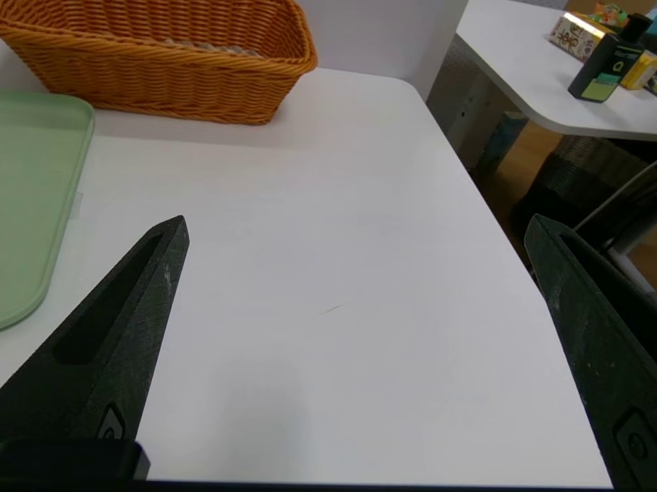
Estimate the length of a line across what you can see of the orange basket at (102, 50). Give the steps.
Physical size: about 26.4 cm
Edges: (24, 62), (316, 62)
Size in the image = 316 - 24 = 292 px
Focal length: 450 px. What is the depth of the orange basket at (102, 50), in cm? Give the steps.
Depth = focal length * physical size / size in the image = 450 * 26.4 / 292 = 40.7 cm
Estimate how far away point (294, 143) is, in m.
0.478
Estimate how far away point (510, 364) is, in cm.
33.9
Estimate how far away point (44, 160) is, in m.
0.379
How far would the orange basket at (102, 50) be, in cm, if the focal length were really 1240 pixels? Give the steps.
Depth = focal length * physical size / size in the image = 1240 * 26.4 / 292 = 112.1 cm
